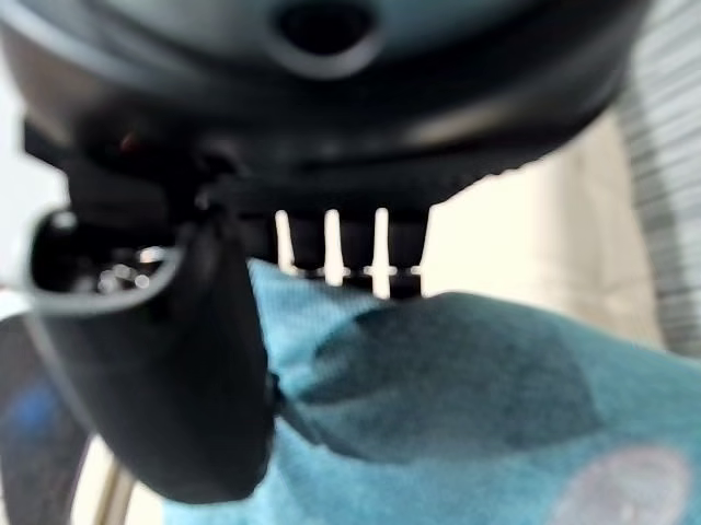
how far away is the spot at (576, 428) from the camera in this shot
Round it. 10cm or so.
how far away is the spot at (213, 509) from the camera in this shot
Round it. 9cm or so.
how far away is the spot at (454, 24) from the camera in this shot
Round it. 4cm or so.
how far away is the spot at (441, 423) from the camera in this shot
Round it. 10cm or so.
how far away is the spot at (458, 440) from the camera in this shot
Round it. 10cm or so.
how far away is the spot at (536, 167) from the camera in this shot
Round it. 41cm or so.
